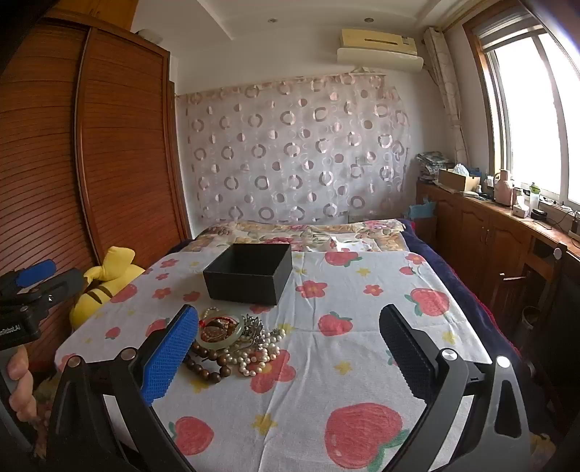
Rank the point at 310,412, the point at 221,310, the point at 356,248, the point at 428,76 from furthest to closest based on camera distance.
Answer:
the point at 428,76 → the point at 356,248 → the point at 221,310 → the point at 310,412

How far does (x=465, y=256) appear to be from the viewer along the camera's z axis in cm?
124.3

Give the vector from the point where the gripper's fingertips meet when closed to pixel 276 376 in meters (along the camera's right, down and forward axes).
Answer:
(-0.016, 0.115, 0.097)

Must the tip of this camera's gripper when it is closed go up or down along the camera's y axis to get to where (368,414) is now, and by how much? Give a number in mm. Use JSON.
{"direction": "down", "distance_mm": 132}

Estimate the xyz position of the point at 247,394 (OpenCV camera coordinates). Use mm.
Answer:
(-46, 164, 202)

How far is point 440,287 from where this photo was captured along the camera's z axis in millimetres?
339

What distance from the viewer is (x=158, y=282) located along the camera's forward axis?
1.455 feet

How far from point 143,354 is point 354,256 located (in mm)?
476

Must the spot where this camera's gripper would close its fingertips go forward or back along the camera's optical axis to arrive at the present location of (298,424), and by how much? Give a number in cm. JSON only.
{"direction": "forward", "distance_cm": 3.7}

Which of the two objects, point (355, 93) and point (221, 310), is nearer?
point (221, 310)

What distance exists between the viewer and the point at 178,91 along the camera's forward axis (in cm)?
184.2

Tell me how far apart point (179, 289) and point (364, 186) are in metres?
2.04

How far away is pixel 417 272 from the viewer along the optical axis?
0.40 m

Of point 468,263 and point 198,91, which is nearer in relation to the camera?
point 468,263

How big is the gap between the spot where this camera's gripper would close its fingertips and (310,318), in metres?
0.20

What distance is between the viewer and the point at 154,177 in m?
1.10

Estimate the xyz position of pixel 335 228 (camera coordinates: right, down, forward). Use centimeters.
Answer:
(30.7, -10.9, 147.2)

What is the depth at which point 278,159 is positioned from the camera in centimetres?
207.0

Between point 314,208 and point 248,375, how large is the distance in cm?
208.6

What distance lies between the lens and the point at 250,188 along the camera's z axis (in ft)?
7.23

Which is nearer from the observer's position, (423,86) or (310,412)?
(310,412)

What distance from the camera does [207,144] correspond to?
2.06 meters

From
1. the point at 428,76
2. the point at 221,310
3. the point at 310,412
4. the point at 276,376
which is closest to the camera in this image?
the point at 310,412

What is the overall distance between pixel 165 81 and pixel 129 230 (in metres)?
1.01

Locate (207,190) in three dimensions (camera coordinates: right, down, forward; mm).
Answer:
(-873, -588, 2245)

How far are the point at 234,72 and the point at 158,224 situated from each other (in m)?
1.77

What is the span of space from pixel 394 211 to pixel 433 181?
538 millimetres
